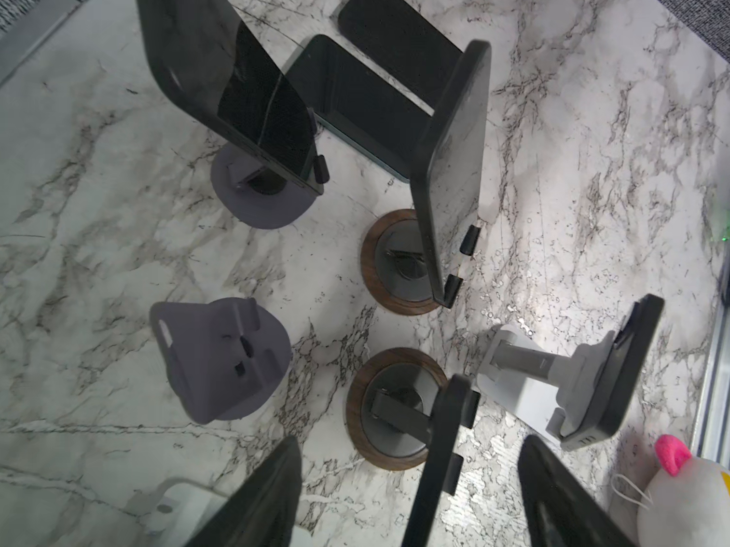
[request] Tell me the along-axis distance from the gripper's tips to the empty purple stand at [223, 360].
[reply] 85 millimeters
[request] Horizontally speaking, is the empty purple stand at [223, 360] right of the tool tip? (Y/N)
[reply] N
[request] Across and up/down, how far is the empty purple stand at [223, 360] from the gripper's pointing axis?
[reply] left: 105 millimeters, down: 39 millimeters
